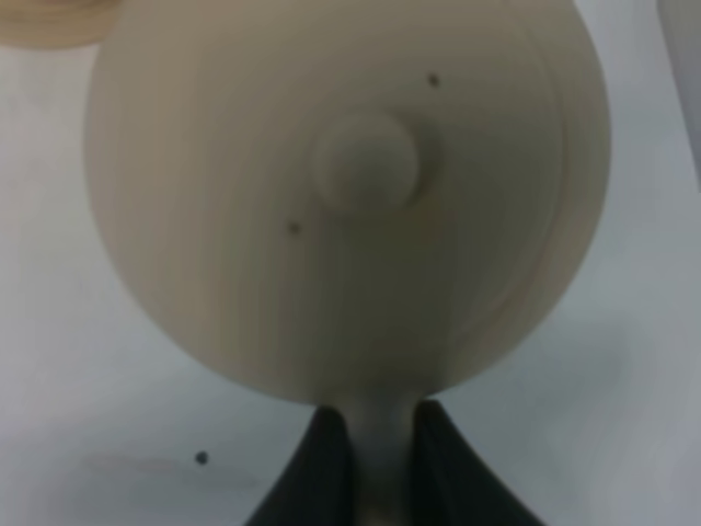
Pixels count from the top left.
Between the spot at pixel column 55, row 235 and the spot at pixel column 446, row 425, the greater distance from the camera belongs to the spot at pixel column 55, row 235.
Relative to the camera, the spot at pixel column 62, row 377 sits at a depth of 0.164 metres.
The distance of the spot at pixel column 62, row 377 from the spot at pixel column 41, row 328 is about 0.013 metres.
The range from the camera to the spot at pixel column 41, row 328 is 0.162 metres.
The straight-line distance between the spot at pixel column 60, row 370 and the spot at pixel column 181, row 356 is 0.029 metres.
